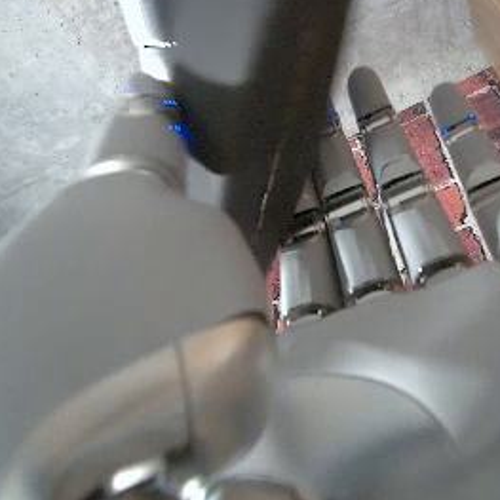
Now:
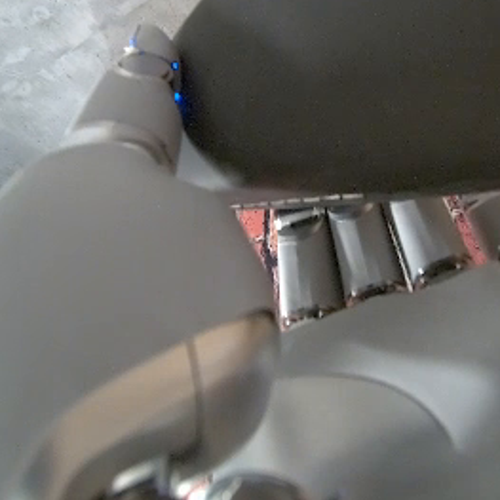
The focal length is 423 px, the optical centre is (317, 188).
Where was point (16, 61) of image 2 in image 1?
[64, 148]
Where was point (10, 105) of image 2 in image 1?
[50, 187]
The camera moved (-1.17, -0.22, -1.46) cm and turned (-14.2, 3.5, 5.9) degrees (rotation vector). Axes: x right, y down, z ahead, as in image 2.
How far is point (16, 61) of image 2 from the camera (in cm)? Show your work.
Match in image 1: (64, 148)
Lens distortion: small, but non-square pixels can throw off triangulation
Depth ≈ 99.8 cm
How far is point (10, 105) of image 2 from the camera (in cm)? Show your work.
Match in image 1: (50, 187)
Lens distortion: small, but non-square pixels can throw off triangulation
Depth ≈ 108.6 cm
